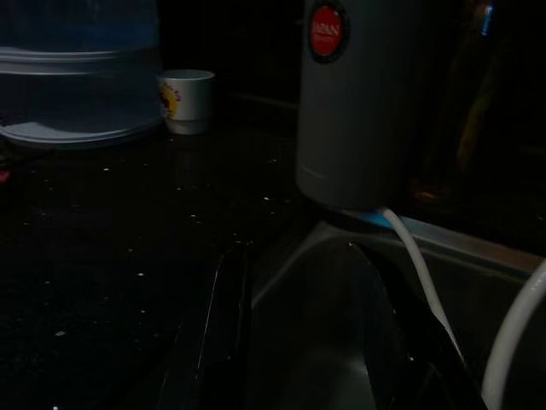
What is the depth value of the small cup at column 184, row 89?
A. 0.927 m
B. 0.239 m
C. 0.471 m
C. 0.471 m
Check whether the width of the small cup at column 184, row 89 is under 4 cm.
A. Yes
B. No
B. No
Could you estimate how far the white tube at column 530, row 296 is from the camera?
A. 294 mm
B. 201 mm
B. 201 mm
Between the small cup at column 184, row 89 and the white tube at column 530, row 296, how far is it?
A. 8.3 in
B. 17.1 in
B. 17.1 in
